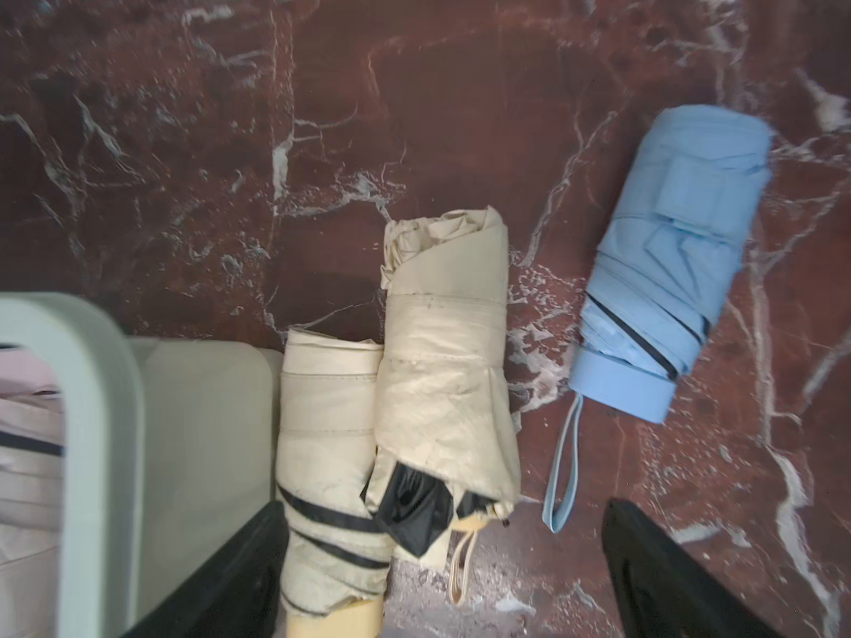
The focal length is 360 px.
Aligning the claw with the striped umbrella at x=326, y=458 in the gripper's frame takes 6.5 cm to the left and 6.1 cm down.
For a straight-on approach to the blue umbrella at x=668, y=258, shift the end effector 11.2 cm to the right and 3.0 cm up.
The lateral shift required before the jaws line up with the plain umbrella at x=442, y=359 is 0.3 cm to the left.
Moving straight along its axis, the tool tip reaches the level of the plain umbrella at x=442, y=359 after 8.3 cm.
